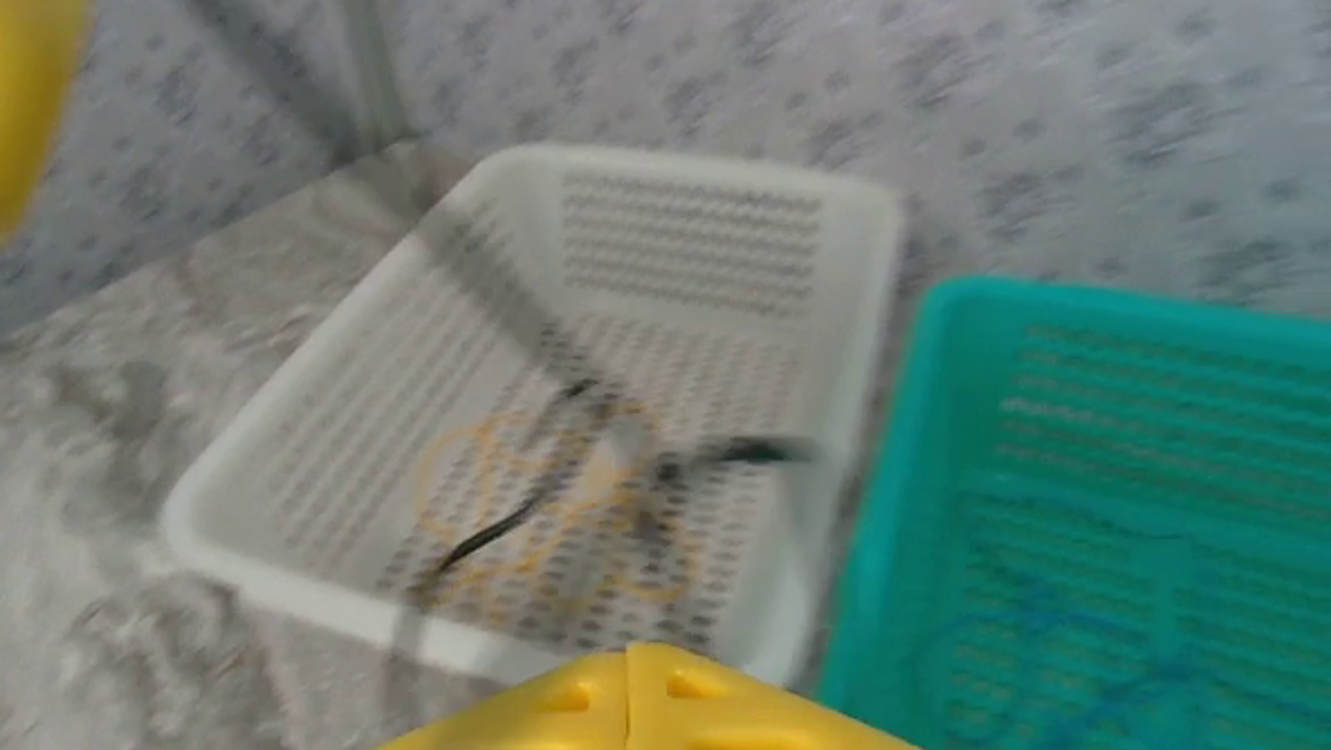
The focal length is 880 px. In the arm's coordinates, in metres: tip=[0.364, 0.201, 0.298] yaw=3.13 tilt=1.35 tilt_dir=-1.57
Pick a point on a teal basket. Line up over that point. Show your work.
Teal basket: at (1085, 596)
Going straight down, the gripper lands: below the picture
Offset right in the picture ≈ 0.199 m
Offset up in the picture ≈ 0.197 m
Picture right, in the arm's axes = (cos(yaw), sin(yaw)) = (cos(3.13), sin(3.13)) = (-1.000, 0.012)
Picture up, in the arm's axes = (-sin(yaw), cos(yaw)) = (-0.012, -1.000)
Move = offset right × picture right + offset up × picture up = 0.199 × (-1.000, 0.012) + 0.197 × (-0.012, -1.000) = (-0.201, -0.195) m
New position = tip + move = (0.364, 0.201) + (-0.201, -0.195) = (0.163, 0.006) m
Length of the move = √((-0.201)² + (-0.195)²) = 0.280 m
Lined up before the move (within 0.02 m)? 0.280 ≥ 0.02, so no
